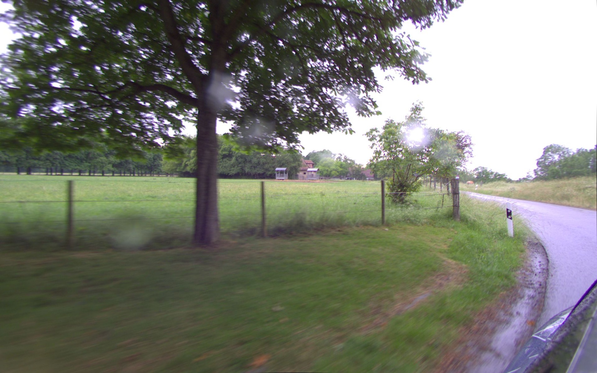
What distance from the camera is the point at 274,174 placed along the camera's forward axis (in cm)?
7996

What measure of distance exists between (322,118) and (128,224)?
6085mm

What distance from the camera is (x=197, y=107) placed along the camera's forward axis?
6574 millimetres

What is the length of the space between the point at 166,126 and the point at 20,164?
97.7 meters

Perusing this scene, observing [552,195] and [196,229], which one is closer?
[196,229]

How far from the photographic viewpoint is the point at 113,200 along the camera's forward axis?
15.2m

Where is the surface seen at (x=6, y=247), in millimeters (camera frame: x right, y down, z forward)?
(-5639, 1222, 6041)

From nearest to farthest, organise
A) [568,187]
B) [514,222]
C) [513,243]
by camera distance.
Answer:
[513,243]
[514,222]
[568,187]

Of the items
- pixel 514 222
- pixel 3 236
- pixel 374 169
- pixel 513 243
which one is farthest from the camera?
pixel 374 169

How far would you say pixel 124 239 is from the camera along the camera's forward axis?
6951 mm

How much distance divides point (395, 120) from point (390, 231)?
8807 mm

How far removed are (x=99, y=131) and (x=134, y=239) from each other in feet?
12.3

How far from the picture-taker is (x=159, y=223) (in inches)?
314

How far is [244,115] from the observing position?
339 inches

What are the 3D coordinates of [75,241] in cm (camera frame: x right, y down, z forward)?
(-469, 122, 661)

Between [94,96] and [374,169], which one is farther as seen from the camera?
[374,169]

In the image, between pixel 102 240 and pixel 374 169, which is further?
pixel 374 169

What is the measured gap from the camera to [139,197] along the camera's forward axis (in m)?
16.8

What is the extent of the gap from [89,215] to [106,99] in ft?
11.9

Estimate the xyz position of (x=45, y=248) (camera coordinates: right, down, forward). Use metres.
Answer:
(-4.91, 1.25, 6.08)

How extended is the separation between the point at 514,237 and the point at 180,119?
9.60m

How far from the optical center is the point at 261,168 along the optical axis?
7816cm

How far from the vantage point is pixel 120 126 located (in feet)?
28.6
